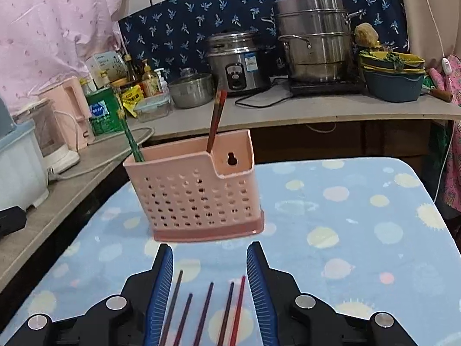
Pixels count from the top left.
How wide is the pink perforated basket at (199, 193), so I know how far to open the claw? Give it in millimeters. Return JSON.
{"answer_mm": 180}
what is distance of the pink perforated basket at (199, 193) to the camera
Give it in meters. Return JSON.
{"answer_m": 0.38}
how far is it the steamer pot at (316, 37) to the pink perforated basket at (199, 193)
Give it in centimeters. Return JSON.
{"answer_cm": 71}
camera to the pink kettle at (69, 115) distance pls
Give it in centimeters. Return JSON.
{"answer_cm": 72}
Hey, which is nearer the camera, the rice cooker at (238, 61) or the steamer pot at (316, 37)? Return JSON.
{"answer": "steamer pot"}
